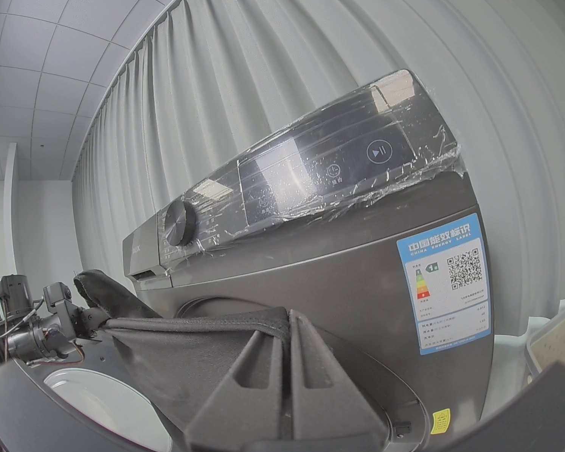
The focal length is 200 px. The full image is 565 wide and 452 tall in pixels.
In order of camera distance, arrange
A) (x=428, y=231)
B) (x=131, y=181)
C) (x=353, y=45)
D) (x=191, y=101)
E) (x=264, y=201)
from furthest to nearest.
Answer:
(x=131, y=181) → (x=191, y=101) → (x=353, y=45) → (x=264, y=201) → (x=428, y=231)

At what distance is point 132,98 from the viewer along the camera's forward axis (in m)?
1.248

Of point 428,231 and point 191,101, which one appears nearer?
point 428,231

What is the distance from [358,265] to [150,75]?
6.510 feet

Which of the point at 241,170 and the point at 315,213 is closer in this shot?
the point at 315,213

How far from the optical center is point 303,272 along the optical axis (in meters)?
0.174

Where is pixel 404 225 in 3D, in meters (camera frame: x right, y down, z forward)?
(0.090, 0.001, 0.132)

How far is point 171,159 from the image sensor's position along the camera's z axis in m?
1.013

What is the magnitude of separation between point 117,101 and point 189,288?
98.09 inches

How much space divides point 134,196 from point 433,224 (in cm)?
167.8

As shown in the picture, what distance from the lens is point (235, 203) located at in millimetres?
196

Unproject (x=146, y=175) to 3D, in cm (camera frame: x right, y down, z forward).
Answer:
(-95.4, -33.9, 117.5)

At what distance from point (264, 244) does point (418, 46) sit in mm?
892

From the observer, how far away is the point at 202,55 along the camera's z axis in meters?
0.861

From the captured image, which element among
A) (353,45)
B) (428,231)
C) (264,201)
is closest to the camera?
(428,231)

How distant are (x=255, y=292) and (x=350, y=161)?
0.515 ft

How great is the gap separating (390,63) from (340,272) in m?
0.755

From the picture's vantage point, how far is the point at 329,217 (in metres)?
0.152

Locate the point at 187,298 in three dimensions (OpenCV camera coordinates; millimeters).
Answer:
(-140, 109, 268)

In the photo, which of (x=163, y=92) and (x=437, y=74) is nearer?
(x=437, y=74)

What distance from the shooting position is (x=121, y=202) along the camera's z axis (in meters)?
1.424

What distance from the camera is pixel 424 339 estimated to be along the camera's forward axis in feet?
0.439

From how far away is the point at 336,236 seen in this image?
15.5 cm
